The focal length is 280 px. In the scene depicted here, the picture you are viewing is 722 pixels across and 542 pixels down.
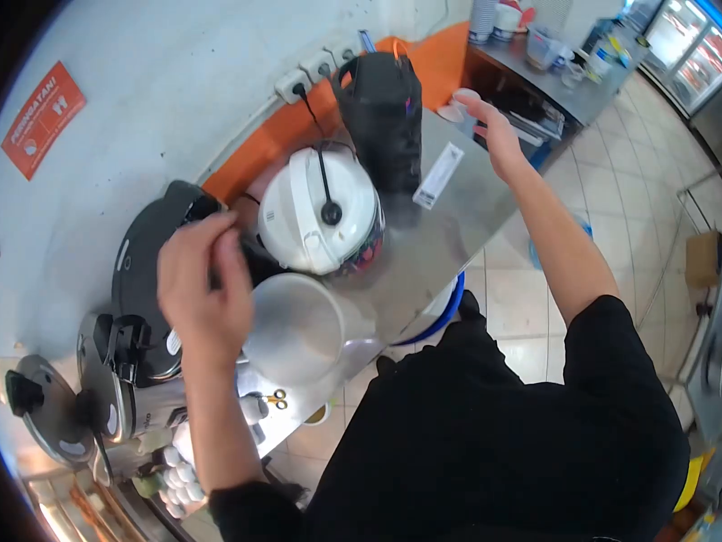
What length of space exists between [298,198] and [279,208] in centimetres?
6.3

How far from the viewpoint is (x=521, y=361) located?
4.471ft

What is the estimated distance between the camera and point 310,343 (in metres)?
0.58

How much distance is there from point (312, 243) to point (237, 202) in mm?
502

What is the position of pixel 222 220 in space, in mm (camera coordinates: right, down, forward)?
(-114, -41, 205)

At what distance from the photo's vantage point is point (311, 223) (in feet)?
1.61

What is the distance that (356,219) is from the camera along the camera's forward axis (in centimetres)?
51.9

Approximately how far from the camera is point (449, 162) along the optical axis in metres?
0.72

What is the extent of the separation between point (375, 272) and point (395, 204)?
0.23 metres

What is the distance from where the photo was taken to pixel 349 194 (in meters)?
0.51

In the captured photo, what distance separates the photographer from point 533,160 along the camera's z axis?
1.19 metres

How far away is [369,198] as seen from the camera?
1.718 feet

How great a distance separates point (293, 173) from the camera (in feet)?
1.69

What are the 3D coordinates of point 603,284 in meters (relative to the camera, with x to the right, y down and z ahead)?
(0.318, 0.014, 0.263)

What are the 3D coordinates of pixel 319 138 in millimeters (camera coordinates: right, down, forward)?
(-146, -432, 828)
